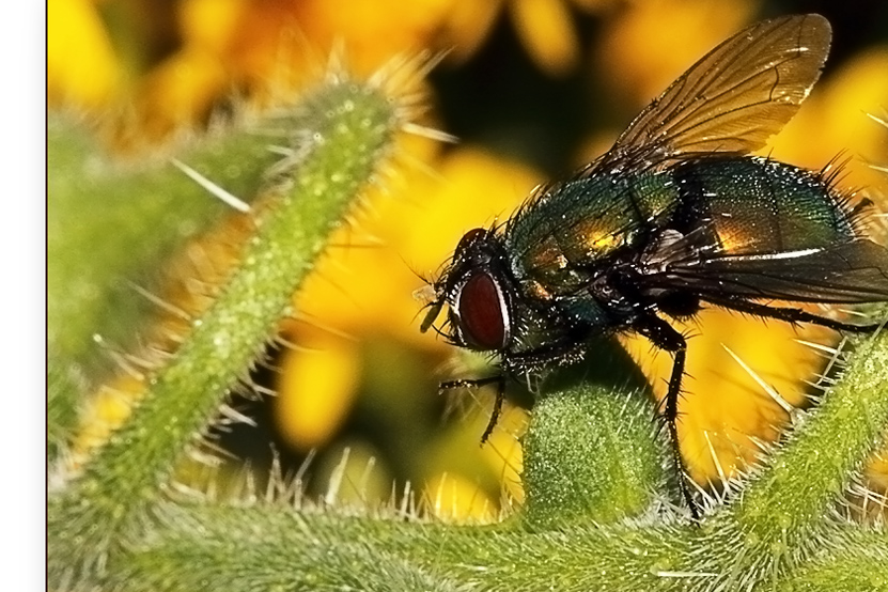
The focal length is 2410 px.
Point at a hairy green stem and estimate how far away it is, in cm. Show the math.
Location: (223, 331)
Edges: (61, 583), (377, 96)
Apparent size = sqrt((377 - 61)**2 + (583 - 96)**2) = 581 px
Physical size ~ 1.3 cm
Depth = focal length * physical size / apparent size = 2410 * 1.3 / 581 = 5.4 cm
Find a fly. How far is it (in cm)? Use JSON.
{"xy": [674, 228], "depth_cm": 5.1}
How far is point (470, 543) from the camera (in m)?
0.051
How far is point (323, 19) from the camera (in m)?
0.059
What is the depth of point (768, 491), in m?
0.049
